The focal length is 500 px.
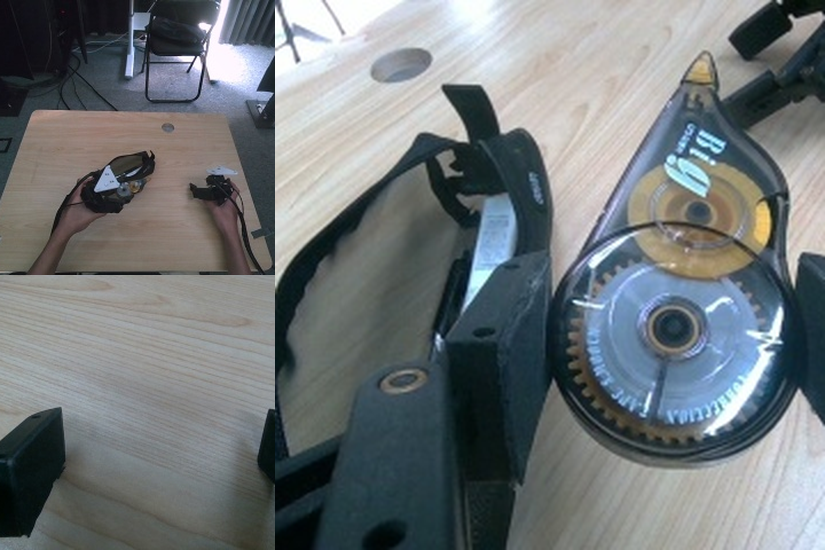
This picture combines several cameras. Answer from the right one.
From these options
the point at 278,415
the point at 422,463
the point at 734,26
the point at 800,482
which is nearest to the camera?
the point at 422,463

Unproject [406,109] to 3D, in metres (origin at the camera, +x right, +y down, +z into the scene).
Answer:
(-0.103, -0.122, 0.386)

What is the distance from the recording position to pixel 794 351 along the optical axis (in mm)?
86

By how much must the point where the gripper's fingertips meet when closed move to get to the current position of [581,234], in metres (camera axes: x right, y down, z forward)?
(-0.009, -0.030, 0.173)

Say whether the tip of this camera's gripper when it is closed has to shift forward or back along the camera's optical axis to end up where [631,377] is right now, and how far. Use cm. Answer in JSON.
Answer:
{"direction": "back", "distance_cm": 2.2}

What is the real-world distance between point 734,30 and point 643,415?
0.35 meters

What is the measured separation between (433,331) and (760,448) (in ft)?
0.54

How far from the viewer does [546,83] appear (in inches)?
14.78

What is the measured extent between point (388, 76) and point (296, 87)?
0.240 ft

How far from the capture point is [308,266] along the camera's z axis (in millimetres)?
196

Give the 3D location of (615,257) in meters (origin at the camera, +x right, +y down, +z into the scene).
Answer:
(0.013, -0.003, 0.095)

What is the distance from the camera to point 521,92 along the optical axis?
374 millimetres

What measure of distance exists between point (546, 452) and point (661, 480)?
51mm

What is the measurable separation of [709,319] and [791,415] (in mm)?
148

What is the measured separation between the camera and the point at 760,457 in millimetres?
197

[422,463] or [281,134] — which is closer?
[422,463]

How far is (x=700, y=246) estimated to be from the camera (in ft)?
0.30

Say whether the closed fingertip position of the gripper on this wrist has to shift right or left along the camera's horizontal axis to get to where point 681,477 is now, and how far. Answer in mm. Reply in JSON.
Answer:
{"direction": "right", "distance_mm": 27}

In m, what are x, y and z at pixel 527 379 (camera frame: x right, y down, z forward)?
(-0.003, 0.017, 0.085)

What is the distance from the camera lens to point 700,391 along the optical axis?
86 millimetres

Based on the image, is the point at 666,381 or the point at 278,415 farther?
the point at 278,415

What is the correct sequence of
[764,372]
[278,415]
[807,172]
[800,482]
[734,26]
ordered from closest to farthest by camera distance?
[764,372] < [278,415] < [800,482] < [807,172] < [734,26]

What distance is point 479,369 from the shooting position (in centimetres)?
7.5

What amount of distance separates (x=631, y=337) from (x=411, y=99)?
353 mm

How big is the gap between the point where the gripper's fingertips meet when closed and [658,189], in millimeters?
28

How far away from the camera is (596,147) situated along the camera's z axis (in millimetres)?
324

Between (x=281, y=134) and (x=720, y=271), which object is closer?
(x=720, y=271)
